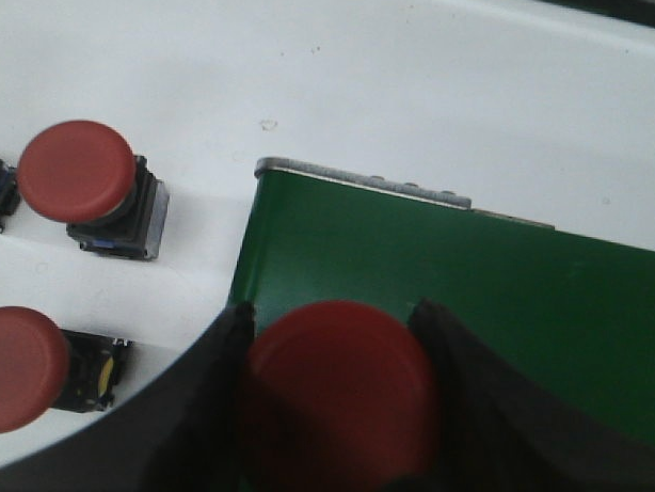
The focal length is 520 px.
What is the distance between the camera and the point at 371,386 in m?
0.099

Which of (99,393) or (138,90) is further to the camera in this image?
(138,90)

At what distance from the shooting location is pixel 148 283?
0.810 ft

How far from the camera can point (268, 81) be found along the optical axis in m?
0.278

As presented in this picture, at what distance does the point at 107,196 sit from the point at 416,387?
0.130 meters

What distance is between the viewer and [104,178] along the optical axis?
18.0 cm

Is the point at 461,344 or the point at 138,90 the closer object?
the point at 461,344

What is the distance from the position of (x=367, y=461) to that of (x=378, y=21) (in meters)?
0.258

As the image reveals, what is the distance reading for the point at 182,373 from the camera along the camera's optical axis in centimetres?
9.0

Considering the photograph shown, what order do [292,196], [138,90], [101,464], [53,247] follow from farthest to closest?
[138,90] → [53,247] → [292,196] → [101,464]

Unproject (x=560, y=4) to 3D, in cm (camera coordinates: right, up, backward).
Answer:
(13.9, 14.4, -30.7)

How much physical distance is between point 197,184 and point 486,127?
156 millimetres

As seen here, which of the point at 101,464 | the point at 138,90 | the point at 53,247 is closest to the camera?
the point at 101,464

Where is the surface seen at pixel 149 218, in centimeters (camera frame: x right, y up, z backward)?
(-7.7, 1.2, -22.9)

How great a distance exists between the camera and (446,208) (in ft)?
0.631

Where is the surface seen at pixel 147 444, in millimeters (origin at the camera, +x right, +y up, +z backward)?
(-23, -25, -68)

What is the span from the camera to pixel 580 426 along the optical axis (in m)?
0.074

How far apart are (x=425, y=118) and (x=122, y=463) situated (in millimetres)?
247

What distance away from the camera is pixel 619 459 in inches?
2.57

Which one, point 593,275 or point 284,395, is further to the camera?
point 593,275

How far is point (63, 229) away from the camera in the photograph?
0.250m

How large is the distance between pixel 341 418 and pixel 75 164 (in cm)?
13.6

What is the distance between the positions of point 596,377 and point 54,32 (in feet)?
0.981
